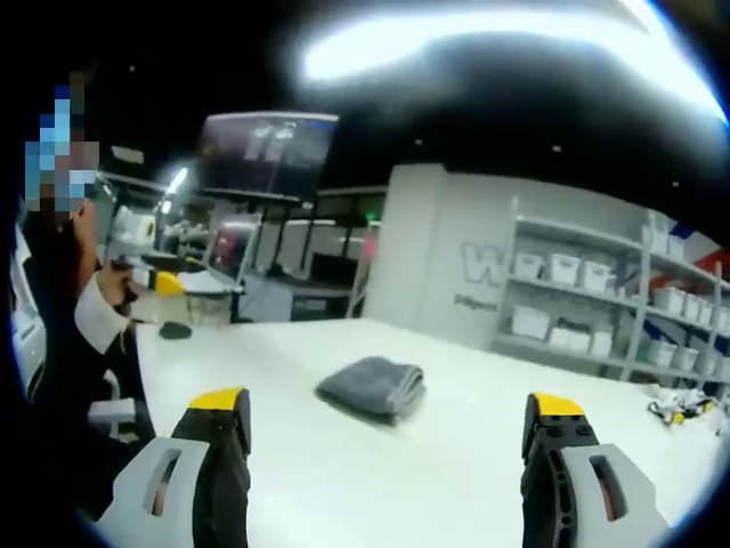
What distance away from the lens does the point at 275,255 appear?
4.956m

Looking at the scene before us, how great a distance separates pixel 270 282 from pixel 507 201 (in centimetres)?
291.6

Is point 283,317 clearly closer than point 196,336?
No

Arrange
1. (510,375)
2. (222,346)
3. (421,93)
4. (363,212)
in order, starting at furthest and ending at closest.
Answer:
(363,212), (421,93), (510,375), (222,346)

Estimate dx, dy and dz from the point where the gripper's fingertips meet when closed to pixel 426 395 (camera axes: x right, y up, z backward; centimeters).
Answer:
(9.8, -20.8, -40.2)

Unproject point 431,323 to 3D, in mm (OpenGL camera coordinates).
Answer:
(636, -475, -2914)

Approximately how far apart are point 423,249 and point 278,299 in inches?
68.38

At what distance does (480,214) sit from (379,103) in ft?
5.817

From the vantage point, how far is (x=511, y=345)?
7.737 feet

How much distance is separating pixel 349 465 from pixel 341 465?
11 millimetres

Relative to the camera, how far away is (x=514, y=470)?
255 mm

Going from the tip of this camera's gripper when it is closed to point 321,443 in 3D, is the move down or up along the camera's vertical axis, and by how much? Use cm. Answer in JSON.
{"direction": "down", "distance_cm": 17.9}

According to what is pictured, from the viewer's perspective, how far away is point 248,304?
258.8 cm

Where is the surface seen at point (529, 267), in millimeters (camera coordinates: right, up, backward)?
(1428, 164, -1998)

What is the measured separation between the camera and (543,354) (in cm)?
215.9

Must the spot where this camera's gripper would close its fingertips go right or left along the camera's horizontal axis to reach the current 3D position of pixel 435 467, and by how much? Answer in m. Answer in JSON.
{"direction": "right", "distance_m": 0.070}

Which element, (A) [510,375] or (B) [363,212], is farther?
(B) [363,212]

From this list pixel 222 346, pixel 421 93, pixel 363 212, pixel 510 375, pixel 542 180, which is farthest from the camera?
pixel 363 212

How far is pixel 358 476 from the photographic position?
24.1cm

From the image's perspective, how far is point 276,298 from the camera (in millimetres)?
2389

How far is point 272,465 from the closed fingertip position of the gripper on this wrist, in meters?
0.245

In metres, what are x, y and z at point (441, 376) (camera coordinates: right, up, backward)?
(0.188, -0.275, -0.682)

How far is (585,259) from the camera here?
200.5cm

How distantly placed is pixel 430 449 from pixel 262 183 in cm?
85.2

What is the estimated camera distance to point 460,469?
271mm

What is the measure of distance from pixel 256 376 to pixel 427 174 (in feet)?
10.075

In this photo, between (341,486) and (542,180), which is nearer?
(341,486)
